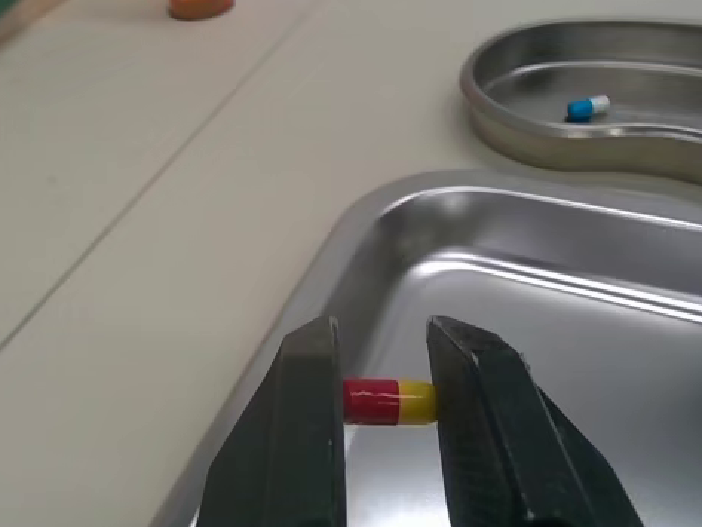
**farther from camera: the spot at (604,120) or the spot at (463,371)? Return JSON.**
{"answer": "spot at (604,120)"}

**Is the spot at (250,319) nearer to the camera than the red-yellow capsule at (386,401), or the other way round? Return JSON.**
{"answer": "red-yellow capsule at (386,401)"}

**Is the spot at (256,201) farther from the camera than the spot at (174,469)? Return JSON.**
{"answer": true}

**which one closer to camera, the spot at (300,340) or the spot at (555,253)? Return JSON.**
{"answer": "spot at (300,340)"}

